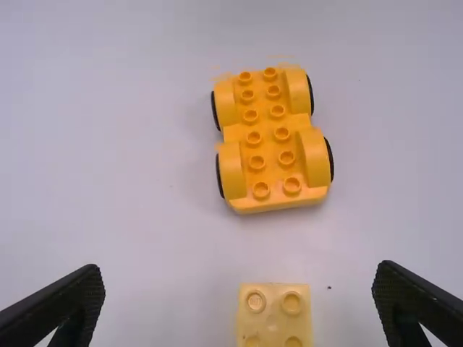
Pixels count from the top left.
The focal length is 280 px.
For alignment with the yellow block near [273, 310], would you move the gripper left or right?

Right, that's it.

